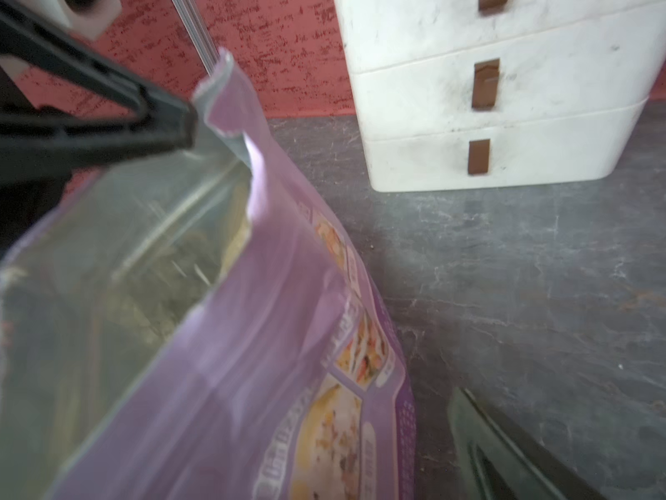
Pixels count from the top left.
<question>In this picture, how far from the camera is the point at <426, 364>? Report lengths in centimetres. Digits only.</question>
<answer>24.9</answer>
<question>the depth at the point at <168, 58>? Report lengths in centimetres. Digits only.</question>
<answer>61.7</answer>
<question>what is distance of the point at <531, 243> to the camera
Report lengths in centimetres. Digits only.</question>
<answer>29.7</answer>
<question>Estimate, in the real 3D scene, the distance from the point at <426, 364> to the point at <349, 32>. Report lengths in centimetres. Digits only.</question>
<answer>30.2</answer>
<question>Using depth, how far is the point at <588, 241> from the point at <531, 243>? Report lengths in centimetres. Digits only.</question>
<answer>4.5</answer>
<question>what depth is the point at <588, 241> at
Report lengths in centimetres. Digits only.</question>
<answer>28.3</answer>
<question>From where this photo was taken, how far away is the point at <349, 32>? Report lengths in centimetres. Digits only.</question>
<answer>27.7</answer>
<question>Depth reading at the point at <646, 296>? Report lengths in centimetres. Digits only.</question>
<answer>24.2</answer>
